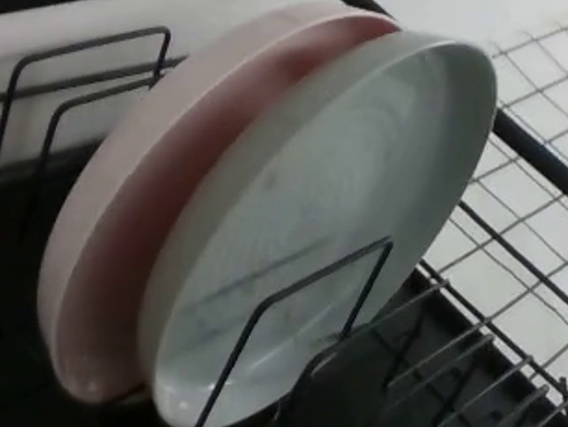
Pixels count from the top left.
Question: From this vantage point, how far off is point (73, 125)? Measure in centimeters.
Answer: 59.3 cm

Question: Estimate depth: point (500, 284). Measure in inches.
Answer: 28.2 in

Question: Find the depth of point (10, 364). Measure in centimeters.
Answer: 50.7 cm

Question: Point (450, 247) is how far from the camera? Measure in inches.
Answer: 28.5 in

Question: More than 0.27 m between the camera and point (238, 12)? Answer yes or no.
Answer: Yes

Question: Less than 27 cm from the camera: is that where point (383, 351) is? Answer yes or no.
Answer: No

